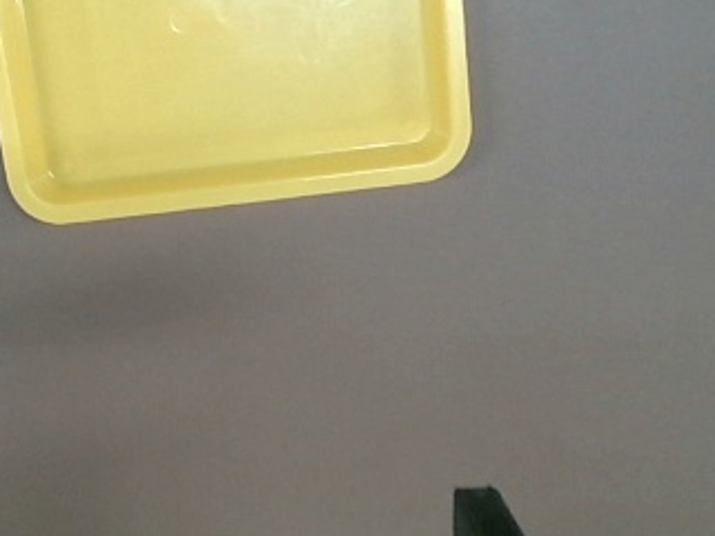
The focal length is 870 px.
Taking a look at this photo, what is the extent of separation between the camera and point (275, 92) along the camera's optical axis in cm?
61.9

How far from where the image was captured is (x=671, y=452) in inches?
28.85

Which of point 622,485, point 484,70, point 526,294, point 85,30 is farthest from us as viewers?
point 622,485

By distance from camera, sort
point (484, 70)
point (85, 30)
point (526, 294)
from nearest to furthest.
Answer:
point (85, 30) → point (484, 70) → point (526, 294)

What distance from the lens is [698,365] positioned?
713 millimetres

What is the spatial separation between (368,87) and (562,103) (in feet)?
0.47

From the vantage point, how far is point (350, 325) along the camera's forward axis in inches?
26.60

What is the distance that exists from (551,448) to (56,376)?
0.40m

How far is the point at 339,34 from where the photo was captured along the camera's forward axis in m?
0.61

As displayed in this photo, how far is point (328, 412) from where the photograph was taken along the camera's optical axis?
2.280 feet

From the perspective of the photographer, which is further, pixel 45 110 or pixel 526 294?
pixel 526 294

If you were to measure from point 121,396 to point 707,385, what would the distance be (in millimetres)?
460

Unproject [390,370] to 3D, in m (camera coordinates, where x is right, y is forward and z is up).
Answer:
(0.024, 0.689, -0.078)

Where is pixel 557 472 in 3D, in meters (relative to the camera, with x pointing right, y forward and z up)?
(0.158, 0.728, -0.162)

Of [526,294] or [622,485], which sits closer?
[526,294]

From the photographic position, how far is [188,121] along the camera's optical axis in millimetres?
618

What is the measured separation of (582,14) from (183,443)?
445 mm

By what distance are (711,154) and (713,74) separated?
5.9 centimetres

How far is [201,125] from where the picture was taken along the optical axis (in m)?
0.62

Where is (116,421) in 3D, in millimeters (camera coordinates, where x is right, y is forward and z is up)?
(-191, 680, -122)

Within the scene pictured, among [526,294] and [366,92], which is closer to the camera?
[366,92]

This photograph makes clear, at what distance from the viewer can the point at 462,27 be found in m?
0.60

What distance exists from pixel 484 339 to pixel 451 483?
125mm
